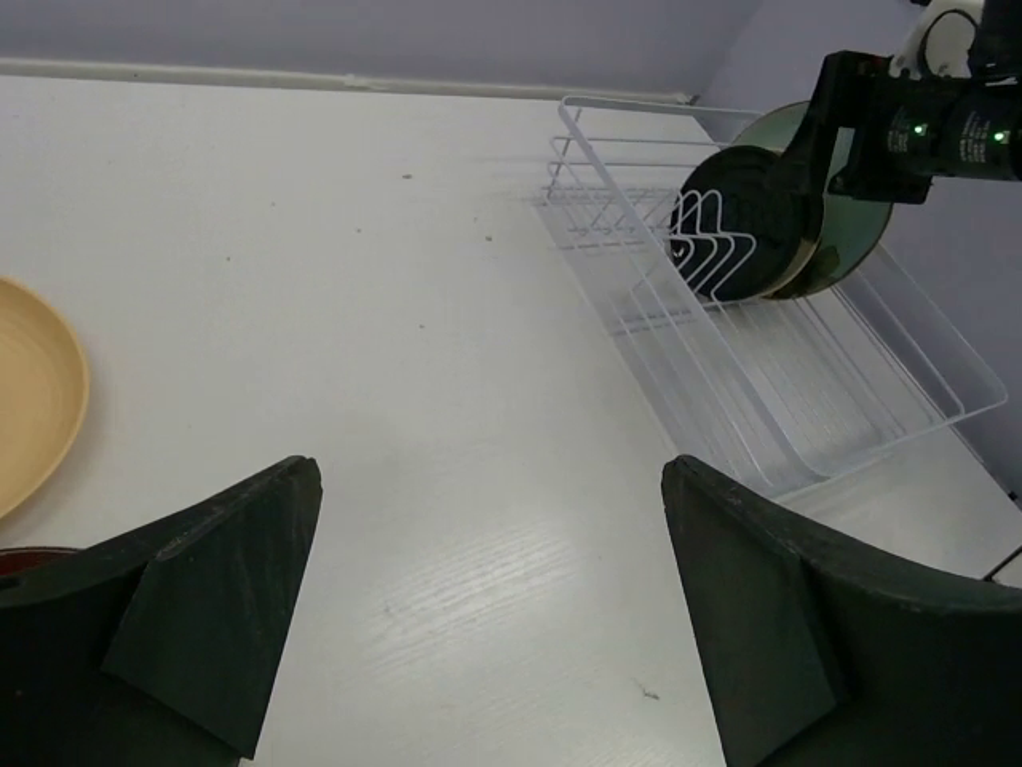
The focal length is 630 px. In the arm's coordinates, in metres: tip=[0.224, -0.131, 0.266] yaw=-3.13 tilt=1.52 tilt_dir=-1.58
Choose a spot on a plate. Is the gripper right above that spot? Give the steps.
Plate: at (43, 368)
Going straight down, the gripper lands at: (347, 678)
Offset right in the picture ~ -0.204 m
Offset up in the picture ~ 0.155 m
Picture right, in the arm's axes = (cos(yaw), sin(yaw)) = (cos(-3.13), sin(-3.13)) = (-1.000, -0.012)
Picture up, in the arm's axes = (-sin(yaw), cos(yaw)) = (0.012, -1.000)
Move = offset right * picture right + offset up * picture up = -0.204 * (-1.000, -0.012) + 0.155 * (0.012, -1.000) = (0.206, -0.153) m
New position = tip + move = (0.224, -0.131) + (0.206, -0.153) = (0.430, -0.284) m
Distance to move = sqrt(0.206**2 + (-0.153)**2) = 0.257 m
Lined up (within 0.02 m)? 0.257 >= 0.02, so no
